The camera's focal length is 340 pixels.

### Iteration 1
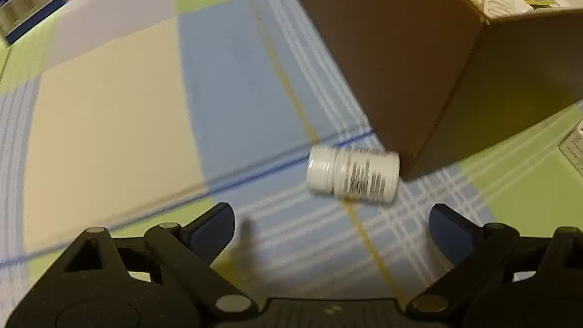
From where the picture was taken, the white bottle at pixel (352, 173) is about 17.0 cm away.

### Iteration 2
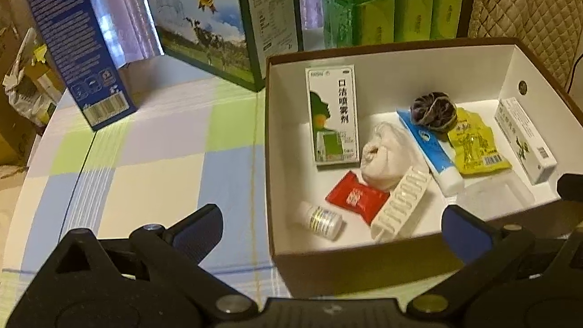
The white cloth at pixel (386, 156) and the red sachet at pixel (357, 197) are 5.4 cm apart.
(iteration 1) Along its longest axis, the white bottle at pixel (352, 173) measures 4.8 cm.
